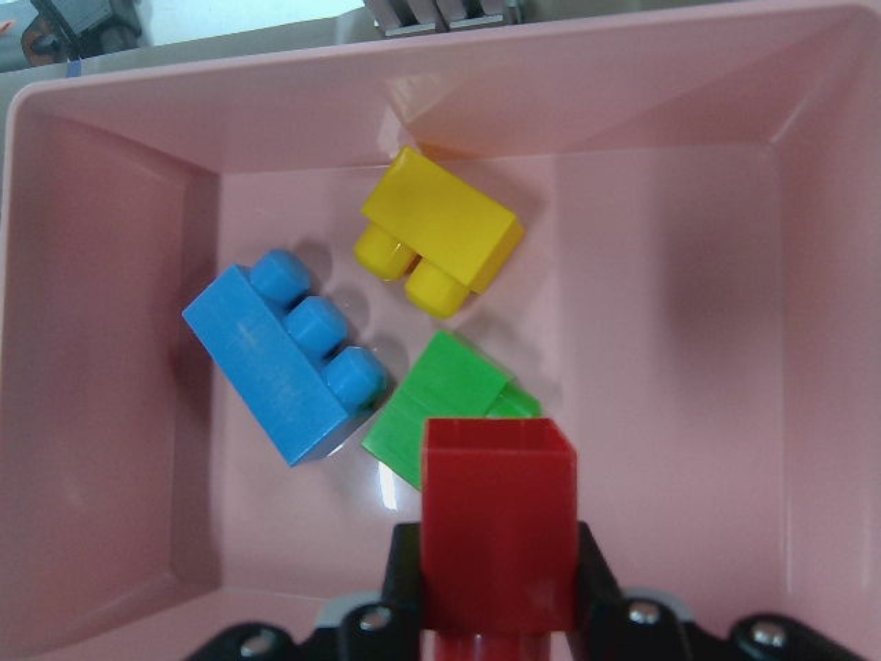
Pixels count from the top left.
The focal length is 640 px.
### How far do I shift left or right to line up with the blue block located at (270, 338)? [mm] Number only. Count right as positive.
-91

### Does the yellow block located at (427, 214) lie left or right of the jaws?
left

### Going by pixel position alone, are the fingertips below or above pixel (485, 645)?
Above

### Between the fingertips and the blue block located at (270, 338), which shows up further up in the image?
The blue block located at (270, 338)

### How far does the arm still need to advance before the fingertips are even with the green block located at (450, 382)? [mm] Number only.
116

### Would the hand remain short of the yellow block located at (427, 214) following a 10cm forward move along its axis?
Yes

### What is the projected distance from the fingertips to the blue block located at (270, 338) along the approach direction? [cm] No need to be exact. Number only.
14

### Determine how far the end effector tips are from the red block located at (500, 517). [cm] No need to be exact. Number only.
4

